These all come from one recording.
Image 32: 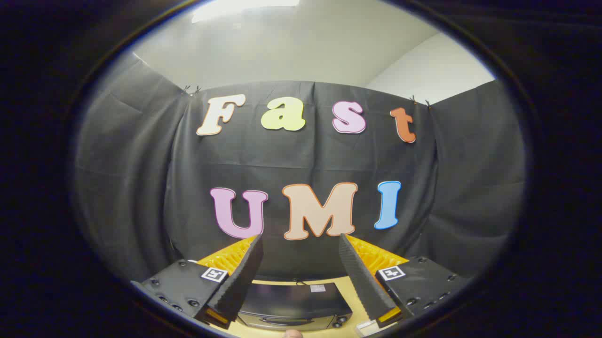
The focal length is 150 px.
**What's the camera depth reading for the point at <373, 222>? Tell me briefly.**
Looks like 73.0 centimetres.

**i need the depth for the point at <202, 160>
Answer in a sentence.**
The point at <202, 160> sits about 70.1 centimetres away.

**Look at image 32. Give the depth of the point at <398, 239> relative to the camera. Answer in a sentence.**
The depth is 73.6 centimetres.

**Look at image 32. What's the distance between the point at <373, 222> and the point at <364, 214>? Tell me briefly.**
Just about 8.5 centimetres.

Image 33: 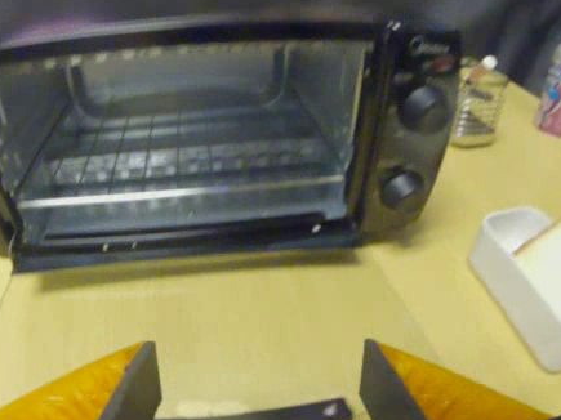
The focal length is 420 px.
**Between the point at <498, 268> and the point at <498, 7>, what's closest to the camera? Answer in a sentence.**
I'd say the point at <498, 268>.

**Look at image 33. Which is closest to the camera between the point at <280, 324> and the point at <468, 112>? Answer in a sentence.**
The nearer one is the point at <280, 324>.

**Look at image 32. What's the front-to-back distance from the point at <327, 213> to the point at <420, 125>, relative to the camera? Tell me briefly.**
By about 14.7 centimetres.

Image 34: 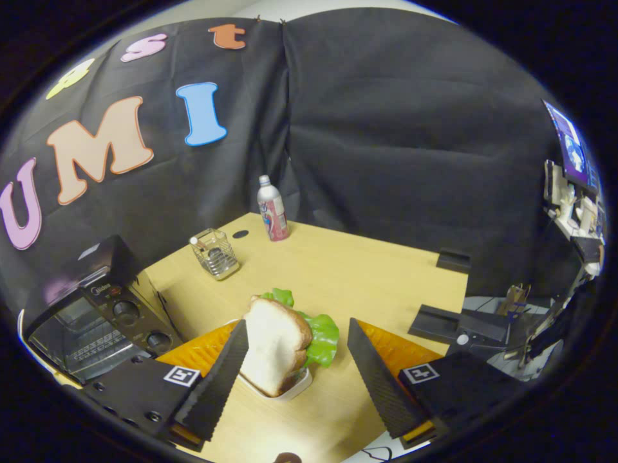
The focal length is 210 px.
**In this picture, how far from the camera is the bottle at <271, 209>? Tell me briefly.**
Depth: 55.8 centimetres.

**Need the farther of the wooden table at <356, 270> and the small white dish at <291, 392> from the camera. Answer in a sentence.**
The wooden table, it's more distant.

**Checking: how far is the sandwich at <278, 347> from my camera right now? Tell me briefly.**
Somewhere near 16.2 centimetres.

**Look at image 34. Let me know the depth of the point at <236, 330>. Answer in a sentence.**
The camera is 11.6 centimetres from the point at <236, 330>.

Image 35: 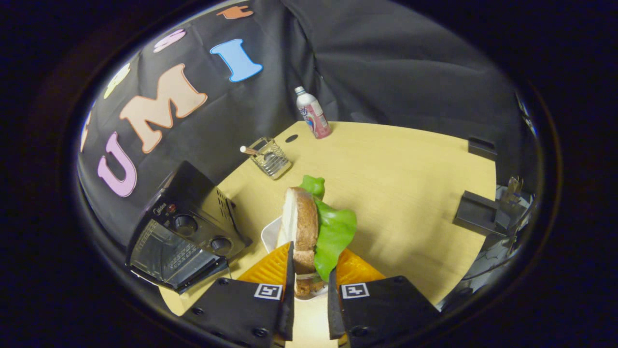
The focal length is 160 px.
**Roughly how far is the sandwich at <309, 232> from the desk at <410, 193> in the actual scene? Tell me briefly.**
About 20.9 centimetres apart.

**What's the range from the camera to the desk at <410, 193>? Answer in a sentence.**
I'd estimate 23.0 centimetres.

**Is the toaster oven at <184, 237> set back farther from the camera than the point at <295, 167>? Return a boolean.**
False

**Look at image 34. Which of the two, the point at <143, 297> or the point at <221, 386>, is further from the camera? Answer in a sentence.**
I'd go with the point at <143, 297>.

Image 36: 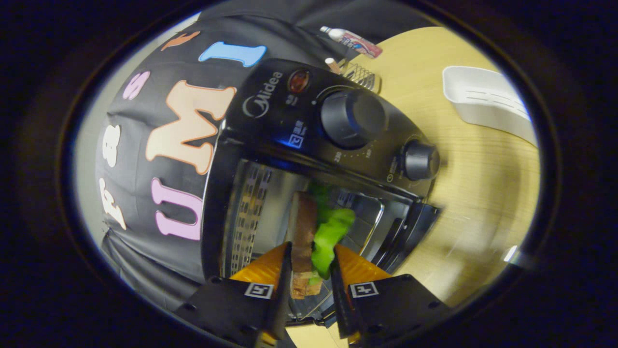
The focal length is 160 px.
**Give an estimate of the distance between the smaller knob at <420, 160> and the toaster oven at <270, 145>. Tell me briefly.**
Best guess: 9.3 centimetres.

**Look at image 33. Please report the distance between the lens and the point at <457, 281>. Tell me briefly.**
Looks like 32.6 centimetres.

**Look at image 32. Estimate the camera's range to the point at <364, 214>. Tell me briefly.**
72.8 centimetres from the camera.

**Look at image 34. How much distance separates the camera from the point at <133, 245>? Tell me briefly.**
Close to 52.5 centimetres.

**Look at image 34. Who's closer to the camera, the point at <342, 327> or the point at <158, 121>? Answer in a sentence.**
The point at <342, 327> is closest.

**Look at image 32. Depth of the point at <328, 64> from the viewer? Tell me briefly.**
171.8 centimetres or so.

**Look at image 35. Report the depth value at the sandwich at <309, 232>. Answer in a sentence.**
It's roughly 10.6 centimetres from the lens.

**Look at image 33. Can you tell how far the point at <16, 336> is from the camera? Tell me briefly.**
Depth: 26.1 centimetres.

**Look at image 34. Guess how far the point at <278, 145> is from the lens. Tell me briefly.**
About 92.8 centimetres.

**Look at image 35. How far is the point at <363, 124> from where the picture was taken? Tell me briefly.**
Looks like 45.6 centimetres.

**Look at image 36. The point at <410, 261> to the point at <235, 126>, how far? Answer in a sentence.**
I'd say 21.6 centimetres.

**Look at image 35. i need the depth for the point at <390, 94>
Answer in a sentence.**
I'd say 58.2 centimetres.

